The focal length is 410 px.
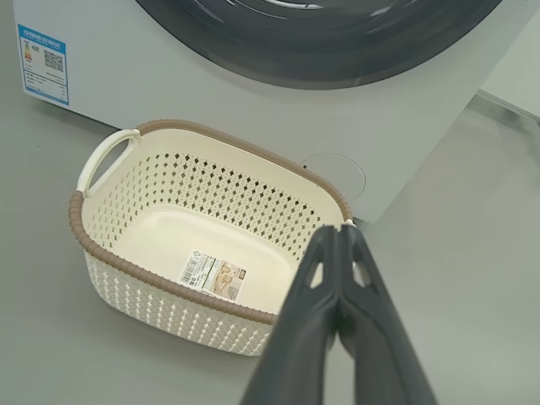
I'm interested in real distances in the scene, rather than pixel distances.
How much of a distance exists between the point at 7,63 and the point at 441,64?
27.25 inches

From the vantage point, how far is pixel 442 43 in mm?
411

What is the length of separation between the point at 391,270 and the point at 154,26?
504 millimetres

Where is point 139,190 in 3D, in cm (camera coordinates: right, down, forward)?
(-16.6, -1.6, 56.1)

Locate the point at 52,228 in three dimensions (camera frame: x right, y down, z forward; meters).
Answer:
(-0.269, 0.032, 0.558)

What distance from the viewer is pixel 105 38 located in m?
0.551

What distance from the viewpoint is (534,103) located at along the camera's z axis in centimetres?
113.7

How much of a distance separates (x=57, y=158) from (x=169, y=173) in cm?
17.5

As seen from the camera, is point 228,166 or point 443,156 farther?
point 443,156

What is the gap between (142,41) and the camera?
0.540 m

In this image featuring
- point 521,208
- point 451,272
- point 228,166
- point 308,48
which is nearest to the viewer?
point 308,48

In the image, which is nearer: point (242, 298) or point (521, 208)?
point (242, 298)

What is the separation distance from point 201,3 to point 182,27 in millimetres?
36

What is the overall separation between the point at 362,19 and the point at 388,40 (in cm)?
3.7

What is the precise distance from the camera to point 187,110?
60.3 cm

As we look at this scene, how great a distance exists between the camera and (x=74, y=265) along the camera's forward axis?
53.6 centimetres

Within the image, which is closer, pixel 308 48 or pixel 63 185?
pixel 308 48

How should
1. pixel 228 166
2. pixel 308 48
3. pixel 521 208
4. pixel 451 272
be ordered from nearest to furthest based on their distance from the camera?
pixel 308 48 < pixel 228 166 < pixel 451 272 < pixel 521 208

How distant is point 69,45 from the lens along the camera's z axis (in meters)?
0.572

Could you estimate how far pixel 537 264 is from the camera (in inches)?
31.55

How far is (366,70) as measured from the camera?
448 millimetres

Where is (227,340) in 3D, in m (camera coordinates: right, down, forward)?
(-0.043, 0.147, 0.454)

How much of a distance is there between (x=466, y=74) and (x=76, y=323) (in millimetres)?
538
